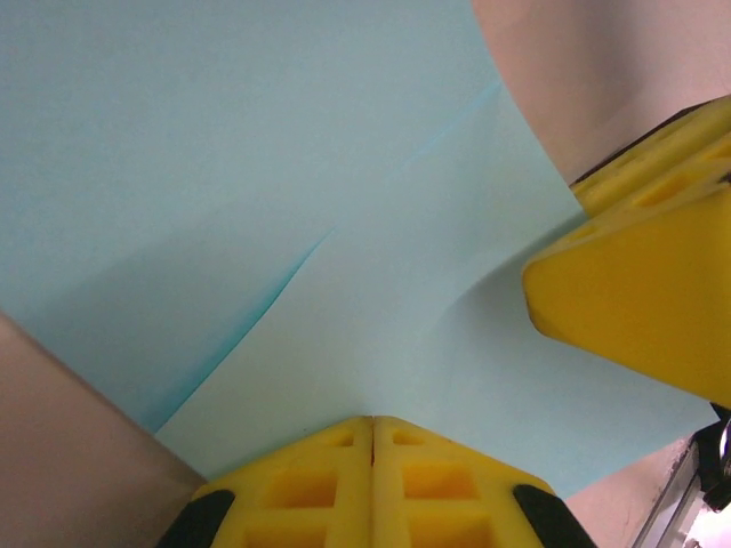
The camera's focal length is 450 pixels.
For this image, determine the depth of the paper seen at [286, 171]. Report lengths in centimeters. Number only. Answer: 7.6
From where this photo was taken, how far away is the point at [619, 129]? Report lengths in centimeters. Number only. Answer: 14.2
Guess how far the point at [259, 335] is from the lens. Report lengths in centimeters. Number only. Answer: 7.7
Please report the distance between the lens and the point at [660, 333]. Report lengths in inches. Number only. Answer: 2.7
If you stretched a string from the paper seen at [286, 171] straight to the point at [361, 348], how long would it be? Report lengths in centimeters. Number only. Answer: 3.7
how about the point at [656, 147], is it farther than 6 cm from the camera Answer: yes
